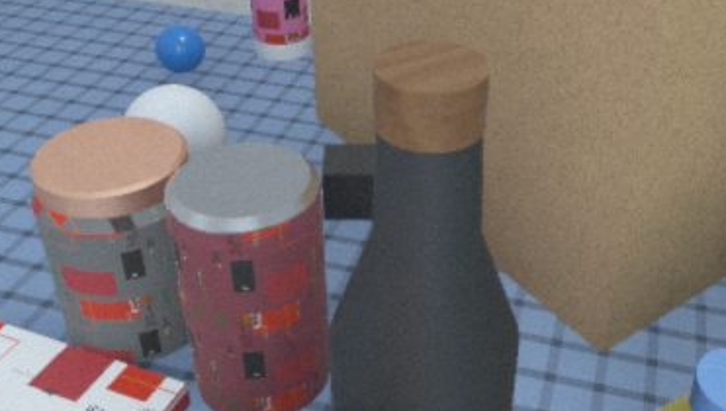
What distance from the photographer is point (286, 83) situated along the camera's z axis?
69.5 cm

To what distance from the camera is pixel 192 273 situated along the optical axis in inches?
14.31

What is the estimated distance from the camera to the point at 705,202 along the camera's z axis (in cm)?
42.6

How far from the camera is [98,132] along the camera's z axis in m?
0.426

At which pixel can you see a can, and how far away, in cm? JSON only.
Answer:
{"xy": [251, 278], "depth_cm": 35.7}

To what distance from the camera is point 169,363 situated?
44.8 centimetres

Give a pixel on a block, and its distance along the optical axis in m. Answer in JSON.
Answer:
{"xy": [349, 181], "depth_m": 0.523}

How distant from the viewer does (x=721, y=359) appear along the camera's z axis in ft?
0.887
